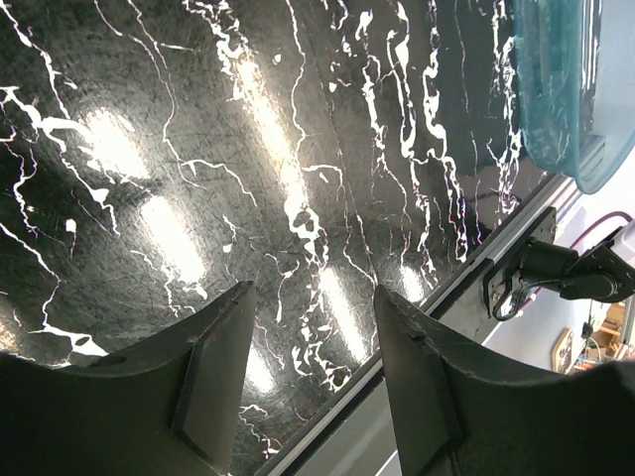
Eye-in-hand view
1. Is the distance from the camera to point x=272, y=97 smaller than the distance from the camera to point x=329, y=220? (yes/no)
Yes.
2. what is distance between point x=311, y=235 and point x=394, y=372
Tell me briefly.
Point x=311, y=235 and point x=394, y=372 are 0.19 m apart.
3. Work out which of point x=311, y=235 and point x=196, y=142 is closer to the camera. Tell me briefly.
Of point x=196, y=142 and point x=311, y=235, the one nearer the lens is point x=196, y=142.
4. depth of point x=26, y=323
Tell me briefly.
Along the camera's viewing axis, point x=26, y=323 is 0.19 m out.
5. Give me the range from the camera to point x=394, y=372. Tell me briefly.
The range from the camera to point x=394, y=372 is 0.11 m.
6. Point x=329, y=220 from point x=26, y=323, distance? Tell me briefly.
Measured in 3D, the distance from point x=329, y=220 to point x=26, y=323 is 0.20 m.
7. Tell me the distance from the viewpoint to point x=336, y=378. Tell me briefly.
The z-distance from the camera to point x=336, y=378 is 0.37 m.
